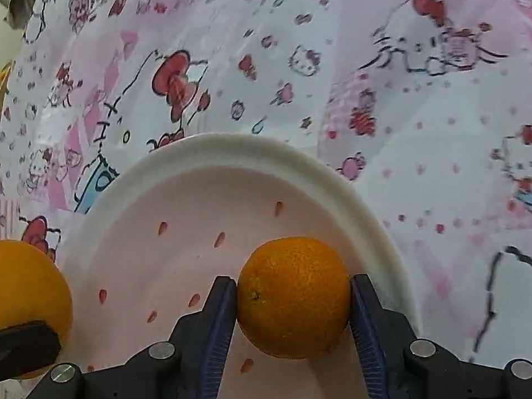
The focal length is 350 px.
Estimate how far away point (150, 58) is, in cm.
23.8
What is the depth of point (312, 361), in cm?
13.4
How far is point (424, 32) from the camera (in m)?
0.15
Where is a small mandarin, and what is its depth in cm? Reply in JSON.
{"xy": [294, 296], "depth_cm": 10.8}
